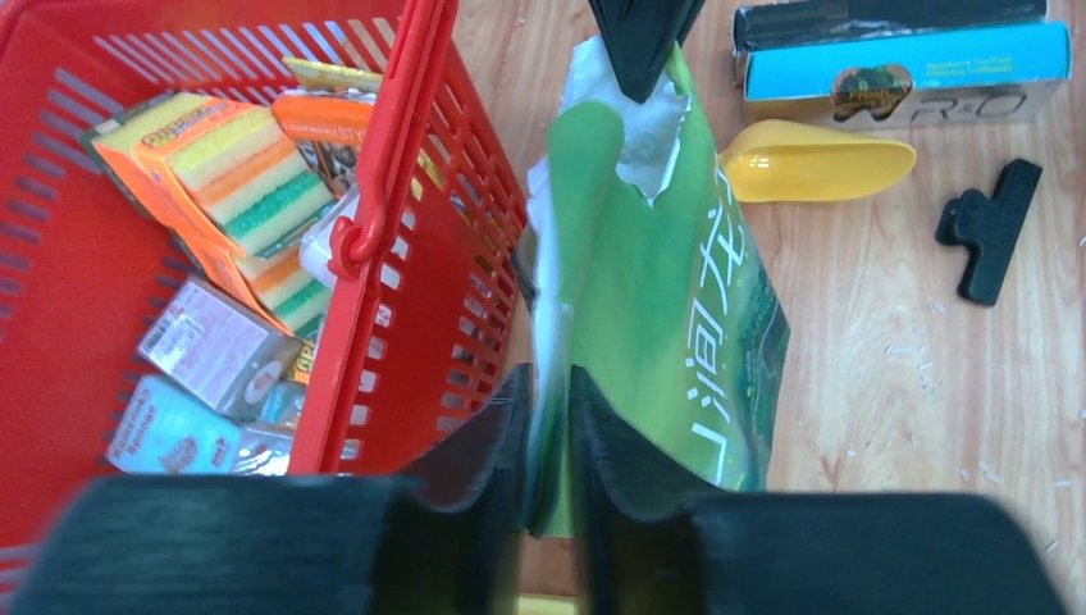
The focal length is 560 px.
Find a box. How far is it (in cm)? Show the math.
Location: (985, 73)
Endpoints: (904, 36), (911, 126)
Size in pixels = sqrt((911 - 904)**2 + (126 - 36)**2) = 90 px
Physical size ~ 5.9 cm
Distance = focal length * physical size / size in pixels = 560 * 5.9 / 90 = 36.7 cm
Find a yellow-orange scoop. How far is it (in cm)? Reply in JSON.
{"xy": [789, 160], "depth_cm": 37.2}
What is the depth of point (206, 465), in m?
0.38
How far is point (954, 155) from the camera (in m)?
0.38
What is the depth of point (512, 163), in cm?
49.1
